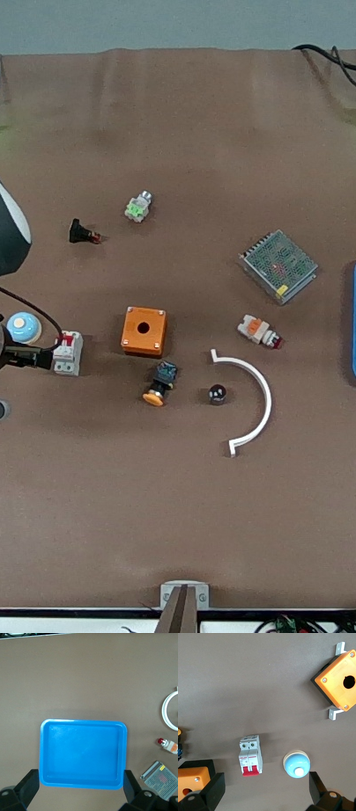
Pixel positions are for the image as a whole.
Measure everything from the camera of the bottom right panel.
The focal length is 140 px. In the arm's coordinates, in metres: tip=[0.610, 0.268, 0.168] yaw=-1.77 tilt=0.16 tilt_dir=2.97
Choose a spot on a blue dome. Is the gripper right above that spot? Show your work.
Blue dome: pixel (296, 763)
Going straight down, the gripper lands at: (270, 728)
Error right in the picture ~ 0.058 m
Error up in the picture ~ -0.074 m
Picture right, in the arm's axes = (cos(yaw), sin(yaw)) = (cos(-1.77), sin(-1.77)) = (-0.198, -0.980)
Picture up, in the arm's axes = (-sin(yaw), cos(yaw)) = (0.980, -0.198)
Move = error right * picture right + error up * picture up = 0.058 * (-0.198, -0.980) + (-0.074) * (0.980, -0.198) = (-0.084, -0.042) m
New position = tip + move = (0.610, 0.268) + (-0.084, -0.042) = (0.526, 0.226) m
Length of the move = sqrt((-0.084)**2 + (-0.042)**2) = 0.094 m
Lined up (within 0.02 m)? 0.094 >= 0.02, so no
